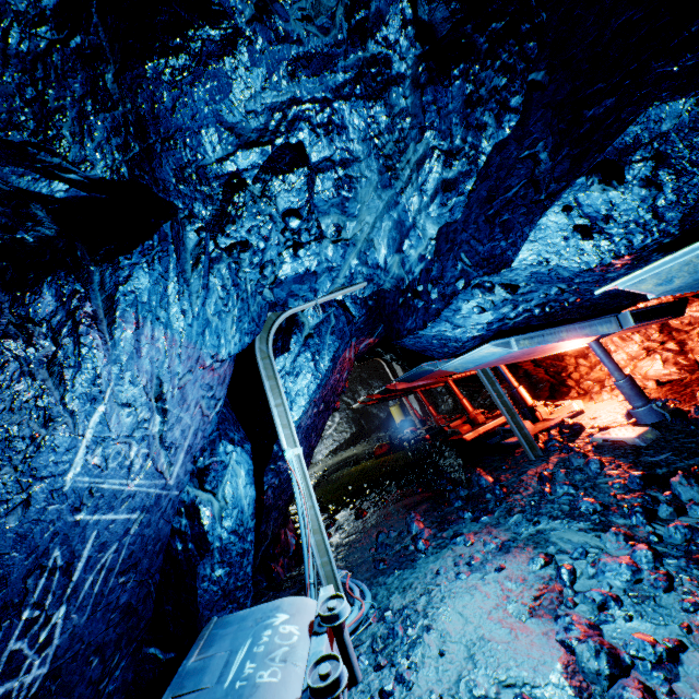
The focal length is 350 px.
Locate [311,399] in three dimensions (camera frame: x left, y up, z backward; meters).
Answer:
(0.52, -0.69, -4.82)

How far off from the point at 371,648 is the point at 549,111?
4.74 m

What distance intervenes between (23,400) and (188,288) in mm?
1405

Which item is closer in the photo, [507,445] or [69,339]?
[69,339]

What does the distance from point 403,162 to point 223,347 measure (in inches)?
100

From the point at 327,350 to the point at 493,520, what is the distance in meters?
3.26

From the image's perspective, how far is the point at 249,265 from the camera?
11.5 feet

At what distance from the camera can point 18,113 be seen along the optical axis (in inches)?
72.0

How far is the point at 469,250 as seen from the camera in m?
3.49

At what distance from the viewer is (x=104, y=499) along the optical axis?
7.91 ft

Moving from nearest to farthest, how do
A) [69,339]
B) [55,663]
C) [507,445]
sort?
[69,339] → [55,663] → [507,445]

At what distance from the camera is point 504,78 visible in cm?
265

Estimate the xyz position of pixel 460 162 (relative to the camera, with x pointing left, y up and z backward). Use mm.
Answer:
(-1024, 1730, -3229)

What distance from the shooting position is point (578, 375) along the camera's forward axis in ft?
28.4

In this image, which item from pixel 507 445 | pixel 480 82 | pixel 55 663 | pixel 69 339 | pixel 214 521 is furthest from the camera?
pixel 507 445

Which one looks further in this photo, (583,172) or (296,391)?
(296,391)

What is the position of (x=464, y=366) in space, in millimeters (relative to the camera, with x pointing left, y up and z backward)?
(-1769, -260, -5367)

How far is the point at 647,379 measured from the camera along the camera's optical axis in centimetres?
707

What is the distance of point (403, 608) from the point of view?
3.71 meters

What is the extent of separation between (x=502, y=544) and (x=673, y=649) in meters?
1.93

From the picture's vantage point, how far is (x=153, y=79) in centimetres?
203

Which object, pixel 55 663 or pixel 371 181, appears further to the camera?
pixel 371 181

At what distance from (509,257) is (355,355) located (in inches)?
137
